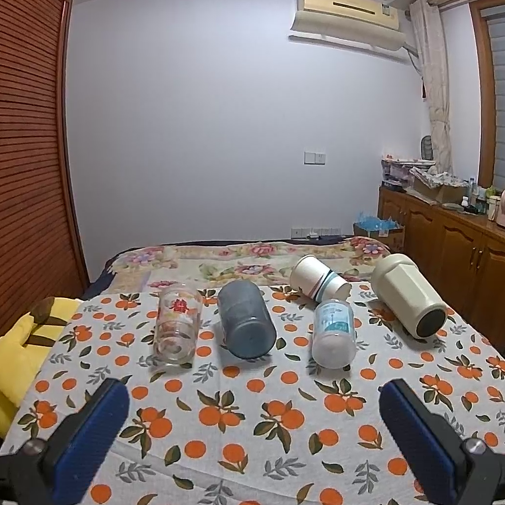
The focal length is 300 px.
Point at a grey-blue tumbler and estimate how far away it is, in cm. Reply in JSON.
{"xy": [247, 326], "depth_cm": 35.8}
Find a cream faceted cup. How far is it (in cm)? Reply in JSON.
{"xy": [408, 295], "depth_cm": 40.9}
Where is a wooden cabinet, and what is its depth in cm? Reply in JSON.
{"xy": [473, 248], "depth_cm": 133.5}
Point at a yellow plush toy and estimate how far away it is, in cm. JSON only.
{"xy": [13, 362], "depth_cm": 43.0}
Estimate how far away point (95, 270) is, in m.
2.28
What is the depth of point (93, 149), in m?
1.82
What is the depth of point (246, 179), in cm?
213.1
